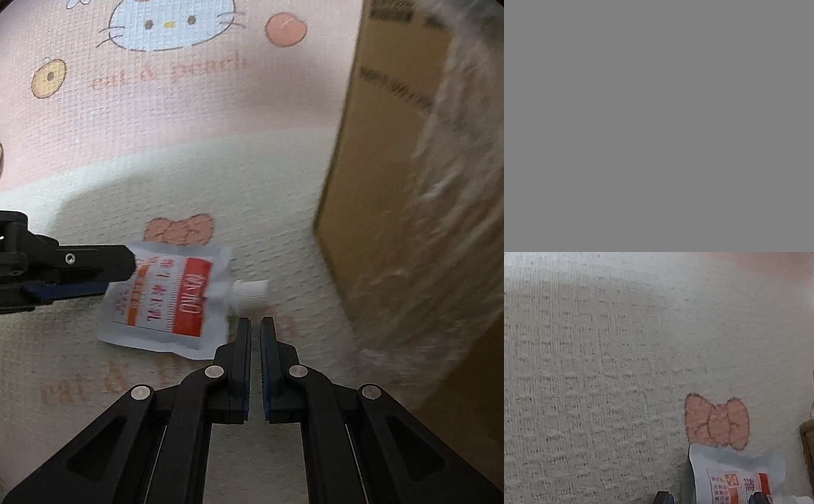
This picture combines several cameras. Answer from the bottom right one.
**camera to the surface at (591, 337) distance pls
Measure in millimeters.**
138

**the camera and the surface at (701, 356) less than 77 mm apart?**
No.

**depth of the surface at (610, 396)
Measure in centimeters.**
13.2

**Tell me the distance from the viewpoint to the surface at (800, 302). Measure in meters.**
0.333

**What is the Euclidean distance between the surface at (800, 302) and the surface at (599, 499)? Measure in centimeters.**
34.4

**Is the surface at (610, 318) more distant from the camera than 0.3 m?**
No.

